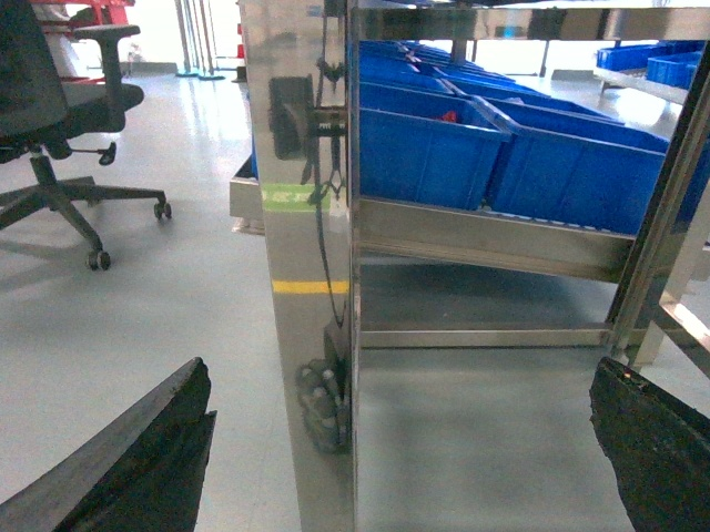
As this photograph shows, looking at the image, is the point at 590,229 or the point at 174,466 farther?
the point at 590,229

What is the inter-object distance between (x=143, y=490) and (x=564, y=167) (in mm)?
922

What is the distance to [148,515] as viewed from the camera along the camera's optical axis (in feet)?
0.241

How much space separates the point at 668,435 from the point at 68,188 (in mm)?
1681

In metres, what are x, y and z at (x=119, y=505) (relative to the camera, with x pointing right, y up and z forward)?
(-0.037, -0.035, 0.067)

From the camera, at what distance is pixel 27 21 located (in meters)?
1.014

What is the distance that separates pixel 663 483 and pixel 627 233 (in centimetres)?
100.6

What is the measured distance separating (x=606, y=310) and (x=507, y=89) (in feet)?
2.828

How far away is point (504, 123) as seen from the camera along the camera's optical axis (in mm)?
850

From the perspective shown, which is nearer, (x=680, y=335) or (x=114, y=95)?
(x=680, y=335)

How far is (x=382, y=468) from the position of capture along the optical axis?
0.726m

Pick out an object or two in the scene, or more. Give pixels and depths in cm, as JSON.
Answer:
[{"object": "office chair", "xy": [67, 110], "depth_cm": 112.0}]

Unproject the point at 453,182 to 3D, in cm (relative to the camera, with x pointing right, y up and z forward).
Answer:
(17.3, 18.2, 86.0)

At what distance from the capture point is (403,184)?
2.824ft

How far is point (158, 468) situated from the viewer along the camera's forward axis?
76 mm

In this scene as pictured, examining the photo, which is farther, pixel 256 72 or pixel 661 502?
pixel 256 72

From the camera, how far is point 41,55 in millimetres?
1060

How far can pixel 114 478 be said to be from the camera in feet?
0.217
